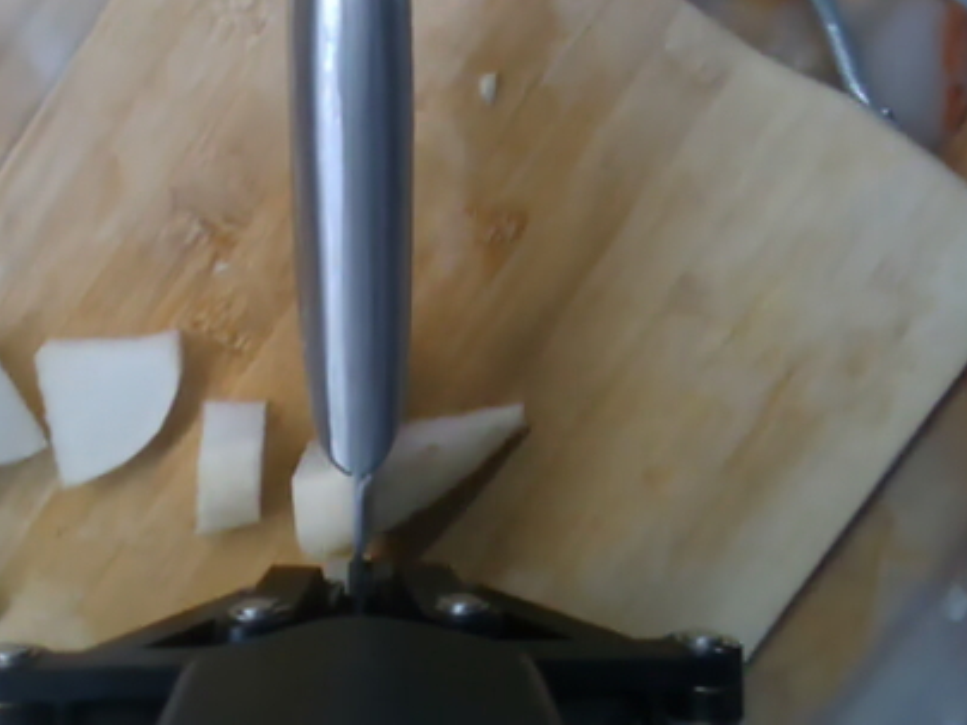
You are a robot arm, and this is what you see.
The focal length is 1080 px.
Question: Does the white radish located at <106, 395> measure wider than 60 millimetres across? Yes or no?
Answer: No.

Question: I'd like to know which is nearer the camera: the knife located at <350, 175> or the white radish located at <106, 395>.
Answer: The knife.

